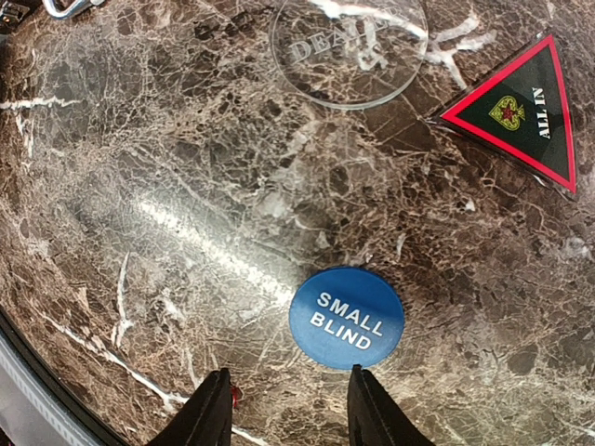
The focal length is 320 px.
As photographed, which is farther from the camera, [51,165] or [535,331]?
[51,165]

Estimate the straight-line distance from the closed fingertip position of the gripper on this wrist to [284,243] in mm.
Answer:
58

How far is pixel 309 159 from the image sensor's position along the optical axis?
12.2 centimetres

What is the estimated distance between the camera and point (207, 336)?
15.3 centimetres

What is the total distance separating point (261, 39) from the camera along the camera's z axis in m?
0.119

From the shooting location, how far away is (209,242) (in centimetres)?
14.2

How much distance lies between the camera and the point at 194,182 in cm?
13.9

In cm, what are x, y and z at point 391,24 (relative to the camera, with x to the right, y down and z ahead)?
(3.9, -7.5, 10.0)

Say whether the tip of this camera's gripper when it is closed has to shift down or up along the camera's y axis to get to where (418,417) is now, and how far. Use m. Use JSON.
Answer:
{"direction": "down", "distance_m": 0.044}

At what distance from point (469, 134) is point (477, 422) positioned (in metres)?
0.137

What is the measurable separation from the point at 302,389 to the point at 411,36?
162 mm

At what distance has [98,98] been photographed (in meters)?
0.148

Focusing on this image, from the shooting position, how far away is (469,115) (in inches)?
3.65

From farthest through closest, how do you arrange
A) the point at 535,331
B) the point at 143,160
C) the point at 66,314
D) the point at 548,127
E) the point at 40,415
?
the point at 40,415 → the point at 66,314 → the point at 143,160 → the point at 535,331 → the point at 548,127

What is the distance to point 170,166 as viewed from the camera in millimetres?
141

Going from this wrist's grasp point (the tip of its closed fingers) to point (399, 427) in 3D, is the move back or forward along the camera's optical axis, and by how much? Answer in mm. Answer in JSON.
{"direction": "back", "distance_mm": 34}

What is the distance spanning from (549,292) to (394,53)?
0.117m

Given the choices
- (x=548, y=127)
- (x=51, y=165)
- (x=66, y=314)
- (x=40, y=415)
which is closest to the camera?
(x=548, y=127)

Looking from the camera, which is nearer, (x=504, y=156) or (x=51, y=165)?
(x=504, y=156)

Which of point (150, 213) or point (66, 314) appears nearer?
point (150, 213)

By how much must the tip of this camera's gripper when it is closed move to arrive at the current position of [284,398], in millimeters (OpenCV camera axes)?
(-3, 37, 53)

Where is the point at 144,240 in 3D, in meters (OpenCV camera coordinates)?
(-0.075, 0.009, 0.154)

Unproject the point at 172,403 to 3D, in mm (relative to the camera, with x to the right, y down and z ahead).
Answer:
(-75, 116, 173)

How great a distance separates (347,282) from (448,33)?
0.107 meters

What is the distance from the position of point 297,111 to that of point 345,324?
88mm

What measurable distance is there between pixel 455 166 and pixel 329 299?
0.072 meters

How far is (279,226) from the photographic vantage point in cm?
13.1
